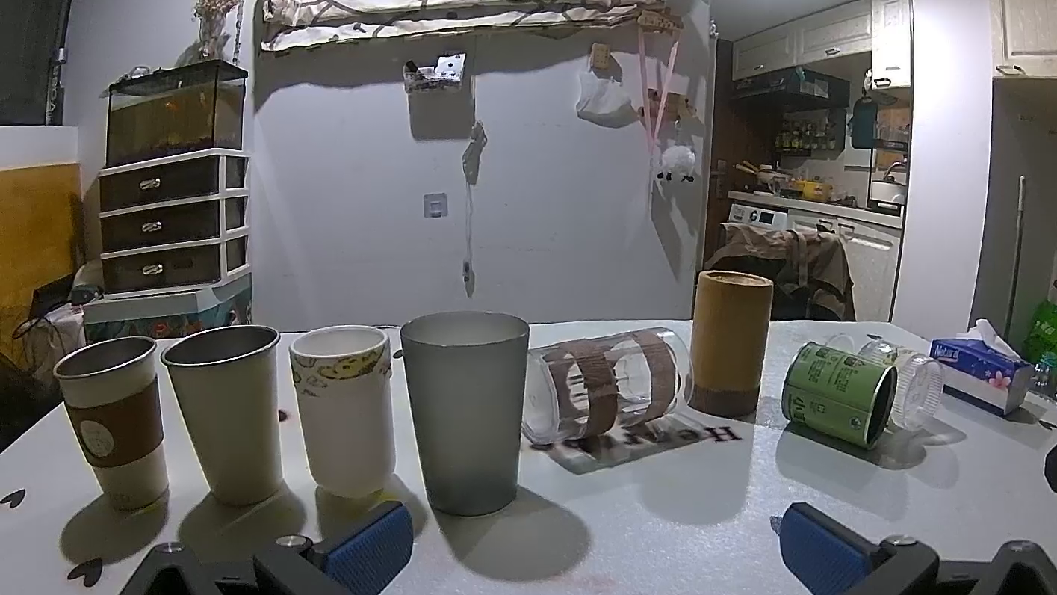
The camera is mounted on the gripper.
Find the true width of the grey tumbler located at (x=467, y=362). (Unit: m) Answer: Around 0.064 meters, I'd say.
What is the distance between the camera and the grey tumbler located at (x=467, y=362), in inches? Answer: Maybe 11.6 inches.
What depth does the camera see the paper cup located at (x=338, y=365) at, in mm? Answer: Approximately 293 millimeters.
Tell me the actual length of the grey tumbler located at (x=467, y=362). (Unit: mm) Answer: Approximately 126 millimeters.
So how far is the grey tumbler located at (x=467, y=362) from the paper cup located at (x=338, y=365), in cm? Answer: I get 7.7 centimeters.
